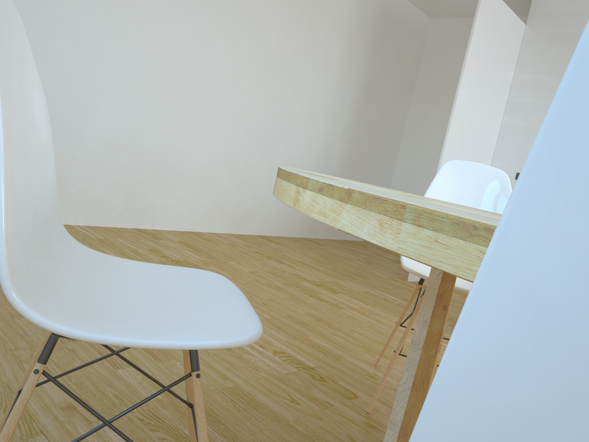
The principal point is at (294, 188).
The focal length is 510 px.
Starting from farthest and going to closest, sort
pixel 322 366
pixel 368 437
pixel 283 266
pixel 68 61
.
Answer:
pixel 283 266 > pixel 68 61 > pixel 322 366 > pixel 368 437

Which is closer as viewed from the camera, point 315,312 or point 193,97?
point 315,312

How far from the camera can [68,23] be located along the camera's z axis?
10.1 feet

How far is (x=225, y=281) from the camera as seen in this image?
104 centimetres

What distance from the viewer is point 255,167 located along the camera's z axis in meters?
4.44

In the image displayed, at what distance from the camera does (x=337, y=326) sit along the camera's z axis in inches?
98.4

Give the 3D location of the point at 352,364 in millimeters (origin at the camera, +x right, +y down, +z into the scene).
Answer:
(233, 704, 2048)

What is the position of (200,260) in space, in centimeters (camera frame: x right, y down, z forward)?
(-59, 45, 318)

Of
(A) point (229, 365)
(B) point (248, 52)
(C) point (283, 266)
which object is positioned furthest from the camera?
(B) point (248, 52)

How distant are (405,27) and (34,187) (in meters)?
5.33

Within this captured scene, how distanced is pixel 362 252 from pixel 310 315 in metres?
2.49

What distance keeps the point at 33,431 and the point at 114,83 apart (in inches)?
102

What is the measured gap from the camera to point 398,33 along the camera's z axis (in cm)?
557

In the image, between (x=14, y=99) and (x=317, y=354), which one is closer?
(x=14, y=99)

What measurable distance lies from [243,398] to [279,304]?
1083 mm

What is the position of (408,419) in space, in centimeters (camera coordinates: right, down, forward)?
(27, 54, 119)

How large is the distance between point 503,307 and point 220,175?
4042 mm

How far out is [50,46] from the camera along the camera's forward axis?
9.97ft

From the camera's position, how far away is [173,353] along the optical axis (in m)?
1.77

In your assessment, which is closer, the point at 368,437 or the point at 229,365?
the point at 368,437

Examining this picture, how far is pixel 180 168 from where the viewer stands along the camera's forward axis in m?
3.88

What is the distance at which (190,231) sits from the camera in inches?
160

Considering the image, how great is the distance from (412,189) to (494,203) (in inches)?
154
